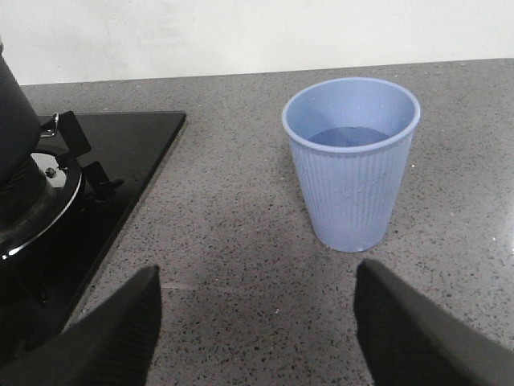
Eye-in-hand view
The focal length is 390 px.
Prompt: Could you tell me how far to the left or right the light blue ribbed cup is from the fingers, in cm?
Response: right: 5.4 centimeters

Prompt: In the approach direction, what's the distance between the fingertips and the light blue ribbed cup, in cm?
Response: 11.7 centimeters

